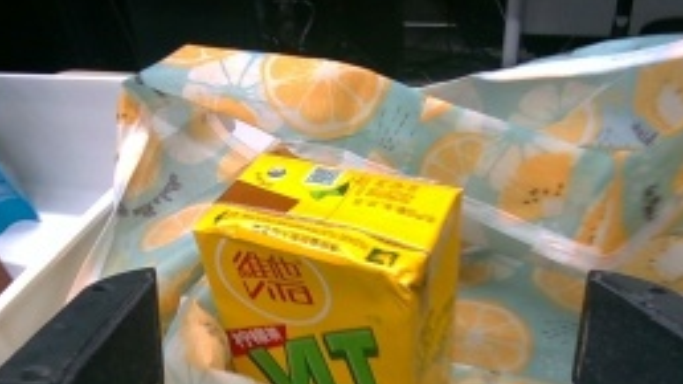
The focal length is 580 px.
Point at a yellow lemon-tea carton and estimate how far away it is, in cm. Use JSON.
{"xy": [326, 242], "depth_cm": 14.1}
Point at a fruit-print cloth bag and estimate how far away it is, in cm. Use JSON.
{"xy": [663, 160], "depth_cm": 13.6}
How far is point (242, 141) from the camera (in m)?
0.23
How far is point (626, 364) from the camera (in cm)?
8.4
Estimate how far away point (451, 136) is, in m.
0.21
